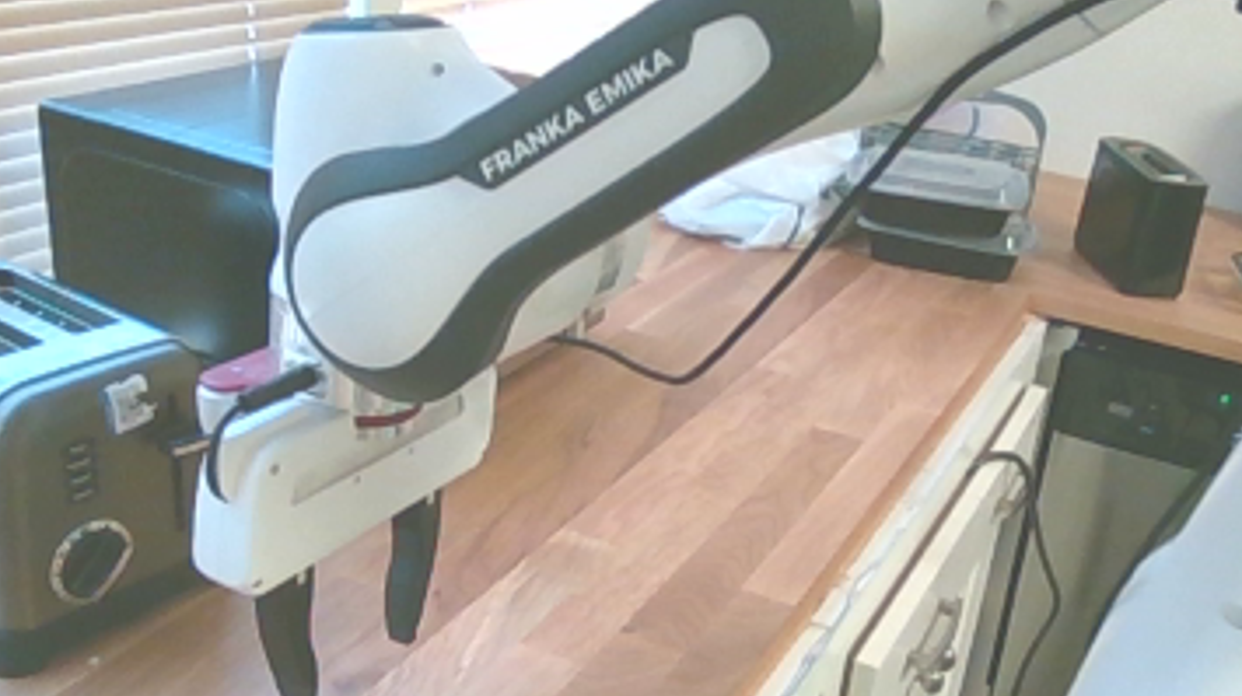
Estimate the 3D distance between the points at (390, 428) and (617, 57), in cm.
27.3
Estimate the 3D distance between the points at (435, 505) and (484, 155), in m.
0.321
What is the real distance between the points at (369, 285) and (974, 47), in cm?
23.4
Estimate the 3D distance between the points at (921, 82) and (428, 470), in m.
0.372
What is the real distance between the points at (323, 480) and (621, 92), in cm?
28.4
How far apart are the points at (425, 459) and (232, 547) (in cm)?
13.4
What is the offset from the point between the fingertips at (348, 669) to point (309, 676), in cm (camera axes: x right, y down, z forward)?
-0.7, -0.5, -5.2
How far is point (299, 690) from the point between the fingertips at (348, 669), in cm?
5.3
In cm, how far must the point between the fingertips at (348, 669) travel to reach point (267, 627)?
7.6
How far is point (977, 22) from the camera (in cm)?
47.3
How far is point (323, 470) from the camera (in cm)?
67.1
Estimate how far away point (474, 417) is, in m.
0.776
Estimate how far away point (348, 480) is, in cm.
68.7
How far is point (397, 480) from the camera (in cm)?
72.5
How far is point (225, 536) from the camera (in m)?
0.635
